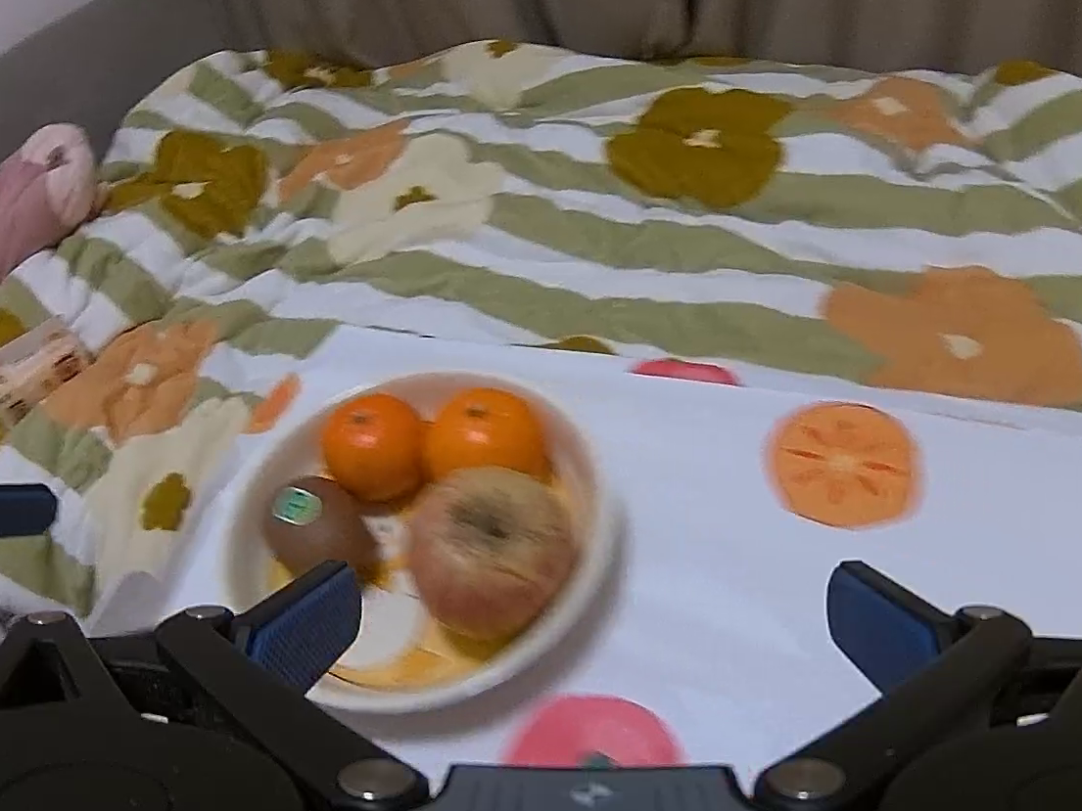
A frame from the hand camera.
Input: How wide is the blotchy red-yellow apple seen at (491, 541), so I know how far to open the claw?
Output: 2.8 inches
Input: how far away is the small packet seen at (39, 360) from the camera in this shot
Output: 28.6 inches
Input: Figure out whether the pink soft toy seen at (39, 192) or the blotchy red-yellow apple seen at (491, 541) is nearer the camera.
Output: the blotchy red-yellow apple
